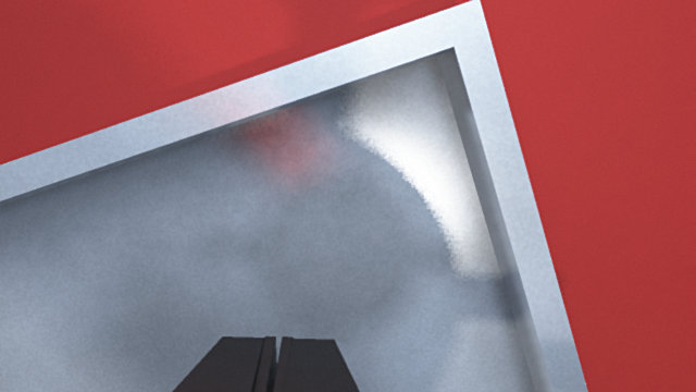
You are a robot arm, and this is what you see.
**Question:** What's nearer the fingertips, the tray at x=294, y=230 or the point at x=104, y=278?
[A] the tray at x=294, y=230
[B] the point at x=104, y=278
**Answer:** [A] the tray at x=294, y=230

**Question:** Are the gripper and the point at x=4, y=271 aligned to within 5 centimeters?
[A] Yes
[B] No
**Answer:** [B] No

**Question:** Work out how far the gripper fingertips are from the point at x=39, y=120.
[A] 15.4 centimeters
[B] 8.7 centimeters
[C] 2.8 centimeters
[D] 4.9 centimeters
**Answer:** [B] 8.7 centimeters

